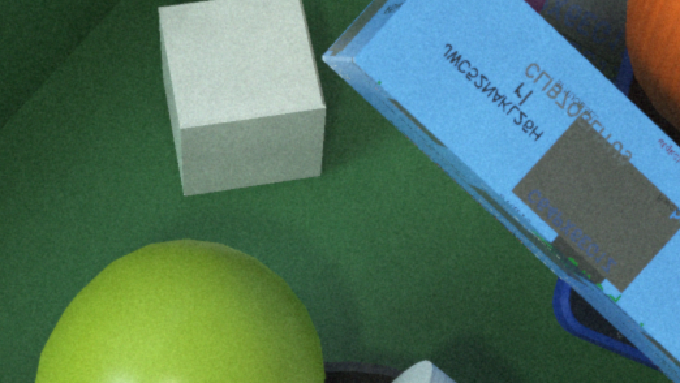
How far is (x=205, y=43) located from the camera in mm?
571

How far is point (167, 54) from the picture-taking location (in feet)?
1.87

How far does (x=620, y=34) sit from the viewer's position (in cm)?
58.1

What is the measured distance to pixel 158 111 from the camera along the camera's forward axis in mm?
611

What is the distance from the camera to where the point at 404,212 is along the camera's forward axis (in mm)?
597

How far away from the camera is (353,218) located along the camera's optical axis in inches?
23.43

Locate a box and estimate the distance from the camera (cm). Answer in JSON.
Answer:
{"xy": [620, 212], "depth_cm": 44.0}

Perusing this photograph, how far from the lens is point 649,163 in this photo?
1.444 ft

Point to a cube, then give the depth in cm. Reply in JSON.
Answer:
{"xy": [242, 91], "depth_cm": 56.3}

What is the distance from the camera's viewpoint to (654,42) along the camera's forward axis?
49.0 centimetres

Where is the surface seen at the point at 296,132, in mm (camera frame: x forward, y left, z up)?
(572, 14, 19)
